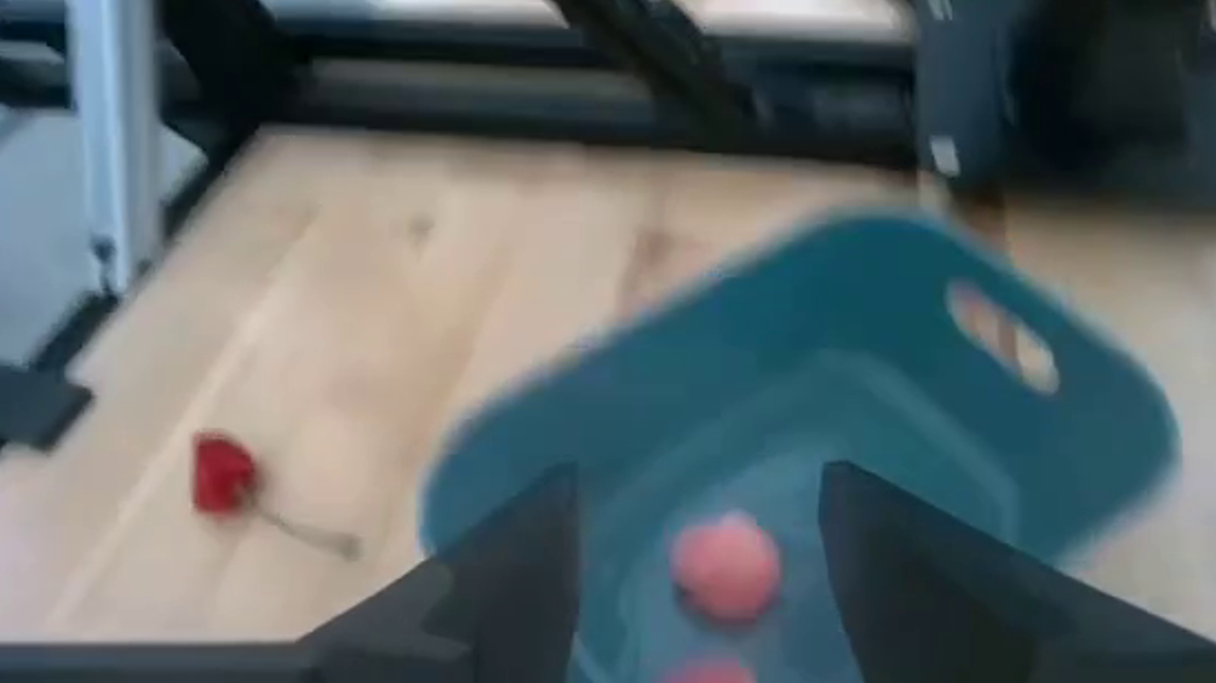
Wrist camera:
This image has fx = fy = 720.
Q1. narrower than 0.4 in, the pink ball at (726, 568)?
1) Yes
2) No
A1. 2)

